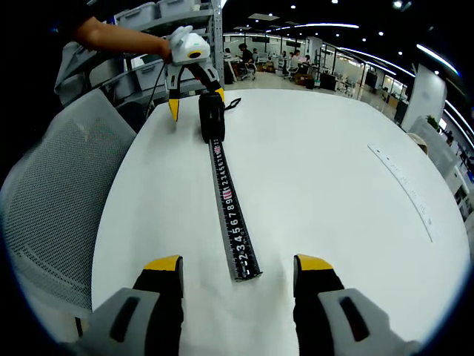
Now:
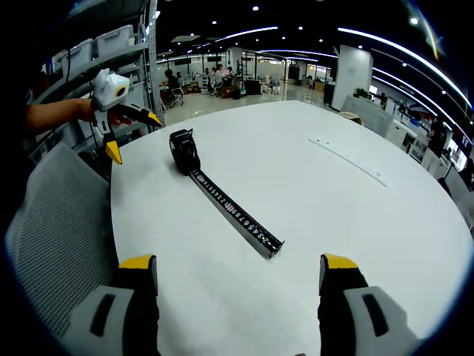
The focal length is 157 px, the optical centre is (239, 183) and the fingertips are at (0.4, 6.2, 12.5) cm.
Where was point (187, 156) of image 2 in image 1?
[209, 121]
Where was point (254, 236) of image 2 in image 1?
[232, 243]
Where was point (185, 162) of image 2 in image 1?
[207, 128]
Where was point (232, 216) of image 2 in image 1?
[224, 206]
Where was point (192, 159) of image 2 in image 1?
[215, 124]
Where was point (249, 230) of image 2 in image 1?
[232, 233]
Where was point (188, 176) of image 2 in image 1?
[207, 145]
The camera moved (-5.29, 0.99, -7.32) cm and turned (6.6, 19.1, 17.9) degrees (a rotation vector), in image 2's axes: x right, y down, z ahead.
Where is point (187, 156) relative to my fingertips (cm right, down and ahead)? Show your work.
Match in image 1: (209, 121)
Lens distortion: small
With the camera's turn undone = (209, 121) rotated by (-6.6, -19.1, -17.9) degrees = (134, 155)
Disparity in x = 134 - 187 = -53 px
Pixels from centre = 134 - 239 = -105 px
Depth = (focal length * move right - pixels from centre * move ahead) / disparity = (157 * (-5.29) - (-105) * (-7.32)) / (-53) = (-830.53 - 768.6) / (-53) = -1599.13 / (-53) = 30.2 cm
Right of the camera ~ -10.7 cm
Down from the camera ~ -5.5 cm
Offset = (right, down, depth) - fingertips = (-10.7, -5.5, 30.2) - (0.4, 6.2, 12.5) = (-11.1, -11.7, 17.7) cm
Would closing now pinch that exact spot? no
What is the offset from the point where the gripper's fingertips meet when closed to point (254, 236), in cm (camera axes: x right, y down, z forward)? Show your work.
Match in image 1: (232, 243)
Lens distortion: small
With the camera's turn undone = (232, 243) rotated by (-6.6, -19.1, -17.9) degrees = (200, 276)
Disparity in x = 200 - 254 = -54 px
Pixels from centre = 200 - 239 = -39 px
Depth = (focal length * move right - pixels from centre * move ahead) / disparity = (157 * (-5.29) - (-39) * (-7.32)) / (-54) = (-830.53 - 285.48) / (-54) = -1116.01 / (-54) = 20.7 cm
Right of the camera ~ 2.0 cm
Down from the camera ~ 7.3 cm
Offset = (right, down, depth) - fingertips = (2.0, 7.3, 20.7) - (0.4, 6.2, 12.5) = (1.6, 1.1, 8.2) cm
Would closing now pinch that exact spot? no
